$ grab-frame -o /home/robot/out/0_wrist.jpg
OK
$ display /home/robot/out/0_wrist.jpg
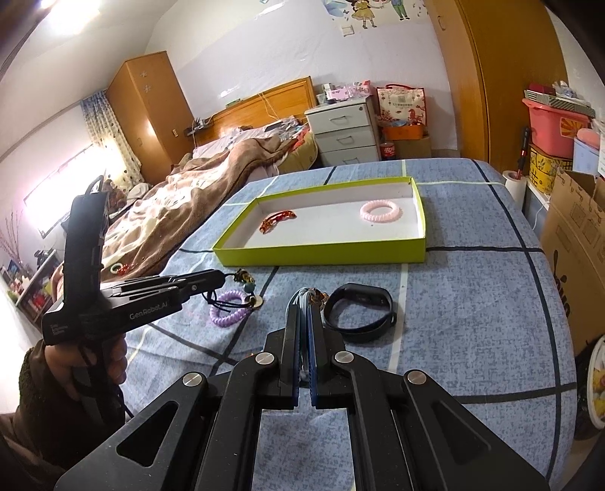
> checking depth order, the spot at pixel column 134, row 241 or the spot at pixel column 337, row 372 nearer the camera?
spot at pixel column 337, row 372
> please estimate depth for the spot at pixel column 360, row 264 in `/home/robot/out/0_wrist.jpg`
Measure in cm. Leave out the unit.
25.2
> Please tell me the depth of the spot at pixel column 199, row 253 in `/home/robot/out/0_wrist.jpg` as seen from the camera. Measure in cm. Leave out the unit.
39.1
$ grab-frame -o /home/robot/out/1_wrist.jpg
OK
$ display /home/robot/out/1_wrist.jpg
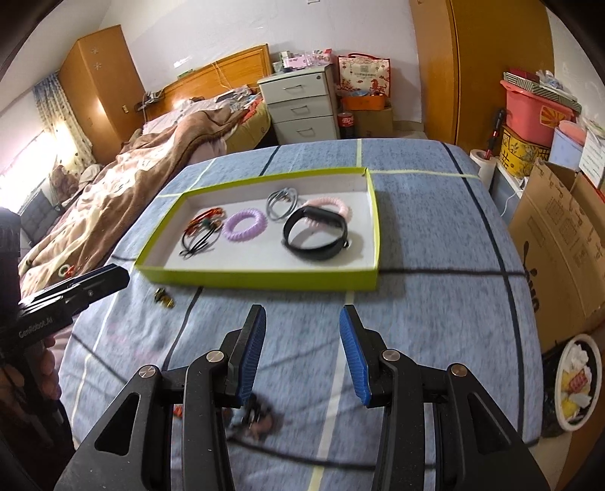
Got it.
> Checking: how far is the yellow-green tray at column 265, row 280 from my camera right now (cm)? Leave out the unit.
19.7
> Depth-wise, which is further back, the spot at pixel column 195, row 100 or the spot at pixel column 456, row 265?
spot at pixel column 195, row 100
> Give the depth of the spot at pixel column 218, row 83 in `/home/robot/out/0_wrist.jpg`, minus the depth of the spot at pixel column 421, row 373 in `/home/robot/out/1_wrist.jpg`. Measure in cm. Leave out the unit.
167.5
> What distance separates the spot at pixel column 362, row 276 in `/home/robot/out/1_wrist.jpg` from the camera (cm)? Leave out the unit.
17.3
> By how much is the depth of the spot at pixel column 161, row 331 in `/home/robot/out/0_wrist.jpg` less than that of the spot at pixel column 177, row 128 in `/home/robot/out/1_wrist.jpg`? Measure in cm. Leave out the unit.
66.0
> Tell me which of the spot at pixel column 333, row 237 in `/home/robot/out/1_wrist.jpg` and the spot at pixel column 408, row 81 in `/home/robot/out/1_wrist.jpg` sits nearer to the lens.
spot at pixel column 333, row 237 in `/home/robot/out/1_wrist.jpg`
